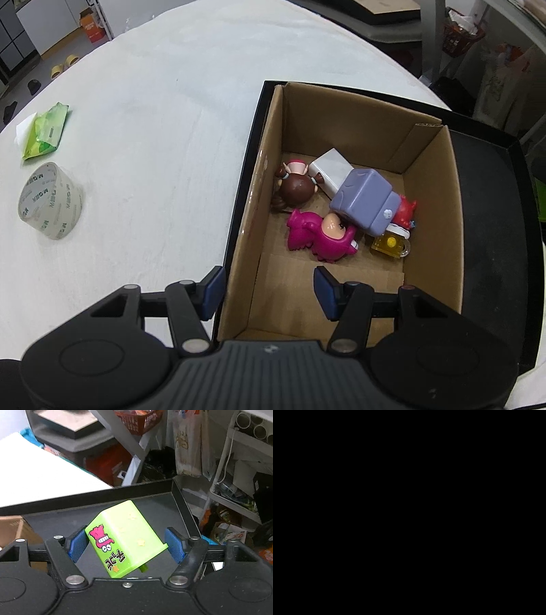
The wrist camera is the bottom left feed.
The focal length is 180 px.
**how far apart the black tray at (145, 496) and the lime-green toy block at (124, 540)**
~21cm

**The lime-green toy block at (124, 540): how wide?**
Roughly 4cm.

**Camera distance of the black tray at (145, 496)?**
That's 31cm.

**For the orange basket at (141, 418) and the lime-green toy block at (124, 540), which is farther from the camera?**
I'd go with the orange basket.

